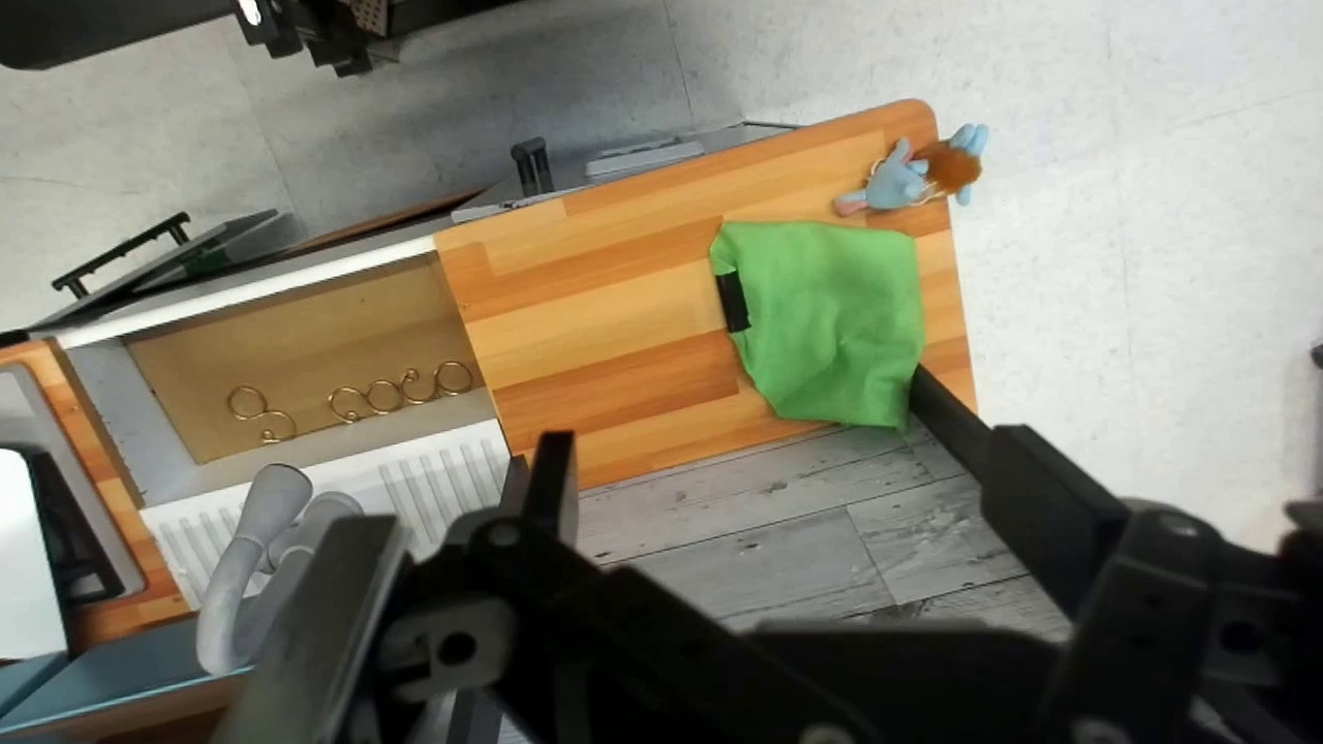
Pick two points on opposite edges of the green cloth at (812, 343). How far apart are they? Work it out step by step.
Real span: about 15.6 cm
Opposite edges: (807, 418), (822, 223)
Span in pixels = sqrt((822 - 807)^2 + (418 - 223)^2) = 196 px
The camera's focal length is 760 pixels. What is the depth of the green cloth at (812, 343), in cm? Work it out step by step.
Depth = focal length * real span / span in pixels = 760 * 15.6 / 196 = 60.5 cm
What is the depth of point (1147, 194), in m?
1.219
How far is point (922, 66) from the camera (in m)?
1.124
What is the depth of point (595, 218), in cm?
57.6
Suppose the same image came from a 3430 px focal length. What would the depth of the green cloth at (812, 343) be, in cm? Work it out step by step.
Depth = focal length * real span / span in pixels = 3430 * 15.6 / 196 = 273.0 cm
